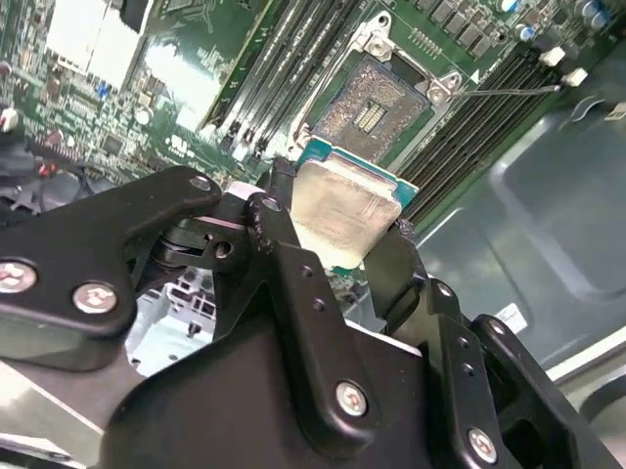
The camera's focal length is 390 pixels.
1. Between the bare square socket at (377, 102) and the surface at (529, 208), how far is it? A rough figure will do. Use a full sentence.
The vector from the surface at (529, 208) to the bare square socket at (377, 102) has a length of 11 cm.
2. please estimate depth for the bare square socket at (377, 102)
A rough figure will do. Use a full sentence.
The bare square socket at (377, 102) lies at roughly 24 cm from the camera.
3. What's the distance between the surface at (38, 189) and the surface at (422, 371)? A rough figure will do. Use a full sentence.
Between the surface at (38, 189) and the surface at (422, 371), the distance is 29 cm.
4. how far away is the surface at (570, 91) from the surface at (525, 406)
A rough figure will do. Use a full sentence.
Between the surface at (525, 406) and the surface at (570, 91), the distance is 22 cm.
